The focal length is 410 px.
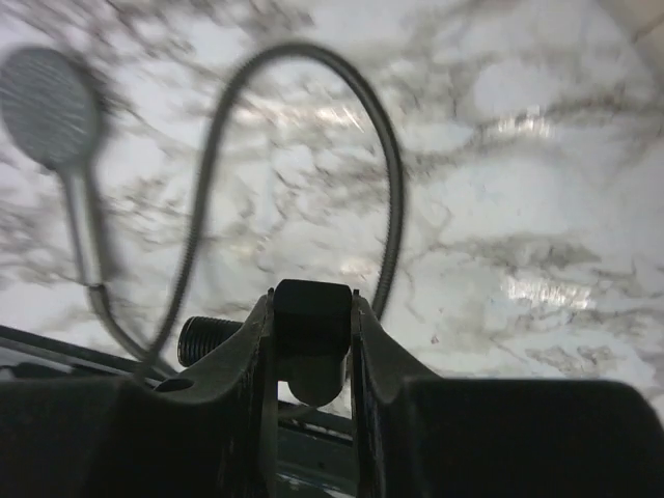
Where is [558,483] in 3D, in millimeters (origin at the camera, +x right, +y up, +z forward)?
(16, -17, 29)

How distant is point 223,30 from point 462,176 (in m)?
0.253

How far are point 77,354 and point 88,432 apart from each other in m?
0.592

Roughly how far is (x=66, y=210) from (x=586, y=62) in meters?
0.509

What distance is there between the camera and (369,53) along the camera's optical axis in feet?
1.118

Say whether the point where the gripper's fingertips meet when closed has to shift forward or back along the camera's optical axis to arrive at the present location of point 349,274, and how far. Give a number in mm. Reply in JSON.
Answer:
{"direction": "forward", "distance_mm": 243}

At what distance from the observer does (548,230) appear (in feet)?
1.097

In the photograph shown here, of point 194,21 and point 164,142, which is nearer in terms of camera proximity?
point 194,21

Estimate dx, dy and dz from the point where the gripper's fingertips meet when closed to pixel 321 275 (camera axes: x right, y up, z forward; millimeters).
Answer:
(-7, -4, 251)

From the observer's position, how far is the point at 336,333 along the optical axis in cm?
12.5

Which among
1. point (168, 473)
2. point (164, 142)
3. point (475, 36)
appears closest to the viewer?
point (168, 473)

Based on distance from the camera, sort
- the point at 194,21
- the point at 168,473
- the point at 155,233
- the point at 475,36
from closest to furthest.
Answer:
the point at 168,473
the point at 475,36
the point at 194,21
the point at 155,233

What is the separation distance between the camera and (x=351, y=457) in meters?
0.442

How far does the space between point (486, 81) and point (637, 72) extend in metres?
0.104

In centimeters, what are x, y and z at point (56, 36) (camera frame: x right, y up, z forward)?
(-29.1, 22.4, 42.0)

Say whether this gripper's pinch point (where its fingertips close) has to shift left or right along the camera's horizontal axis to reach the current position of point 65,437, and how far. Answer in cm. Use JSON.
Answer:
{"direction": "left", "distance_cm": 1.6}

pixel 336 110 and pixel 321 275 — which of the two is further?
pixel 321 275

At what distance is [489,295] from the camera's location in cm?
36.0

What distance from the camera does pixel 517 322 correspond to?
1.175 feet

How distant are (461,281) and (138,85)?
0.369 metres

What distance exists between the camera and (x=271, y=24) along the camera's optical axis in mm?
358

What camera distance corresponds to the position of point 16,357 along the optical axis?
0.551m

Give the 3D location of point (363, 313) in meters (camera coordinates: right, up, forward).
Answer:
(0.009, -0.019, 0.121)

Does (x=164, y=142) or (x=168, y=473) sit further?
(x=164, y=142)

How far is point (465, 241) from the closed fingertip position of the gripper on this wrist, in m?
0.240

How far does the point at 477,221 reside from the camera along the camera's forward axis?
34.8 centimetres

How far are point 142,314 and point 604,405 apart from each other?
1.678 feet
